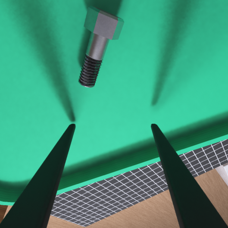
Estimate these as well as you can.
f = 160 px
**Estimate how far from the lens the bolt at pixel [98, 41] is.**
9.3 centimeters

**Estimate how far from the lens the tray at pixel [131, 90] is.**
13.2 centimeters

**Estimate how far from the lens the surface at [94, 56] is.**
9.8 centimeters

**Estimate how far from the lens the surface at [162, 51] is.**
11.6 centimeters

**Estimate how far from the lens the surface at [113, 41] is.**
10.8 centimeters

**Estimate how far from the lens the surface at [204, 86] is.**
14.0 centimeters

